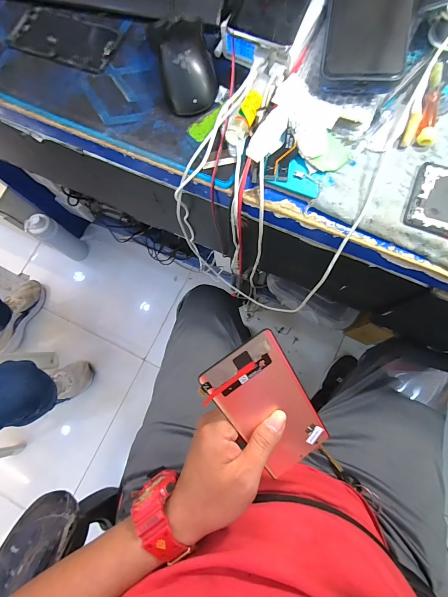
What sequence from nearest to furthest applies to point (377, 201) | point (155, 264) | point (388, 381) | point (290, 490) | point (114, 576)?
1. point (114, 576)
2. point (377, 201)
3. point (290, 490)
4. point (388, 381)
5. point (155, 264)

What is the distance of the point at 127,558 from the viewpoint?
26.0cm

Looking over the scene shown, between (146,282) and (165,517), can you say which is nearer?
(165,517)

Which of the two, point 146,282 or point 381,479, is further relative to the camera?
point 146,282

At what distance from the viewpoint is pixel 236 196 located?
335mm

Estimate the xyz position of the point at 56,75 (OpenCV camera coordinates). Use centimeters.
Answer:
(-21.1, -28.1, 38.0)

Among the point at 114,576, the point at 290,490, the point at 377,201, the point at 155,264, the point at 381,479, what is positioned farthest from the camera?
the point at 155,264

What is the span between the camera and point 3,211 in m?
0.949

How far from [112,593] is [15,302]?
1098mm

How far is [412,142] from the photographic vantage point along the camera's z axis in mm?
322

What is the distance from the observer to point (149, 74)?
1.222 ft

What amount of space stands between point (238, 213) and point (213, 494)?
11.01 inches

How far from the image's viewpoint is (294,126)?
1.067ft

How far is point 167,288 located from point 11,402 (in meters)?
0.629

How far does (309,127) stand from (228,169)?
0.095 meters

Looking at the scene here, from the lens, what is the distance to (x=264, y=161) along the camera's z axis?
32.7cm

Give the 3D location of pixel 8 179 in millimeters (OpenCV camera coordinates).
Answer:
(-625, -344, 873)

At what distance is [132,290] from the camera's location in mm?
1190

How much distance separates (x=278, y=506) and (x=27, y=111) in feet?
1.790

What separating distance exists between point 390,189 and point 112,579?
44.6 centimetres

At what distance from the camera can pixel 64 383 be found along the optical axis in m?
1.041

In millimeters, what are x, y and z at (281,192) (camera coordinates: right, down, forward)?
(63, -116, 331)

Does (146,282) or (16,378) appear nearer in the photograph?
(16,378)
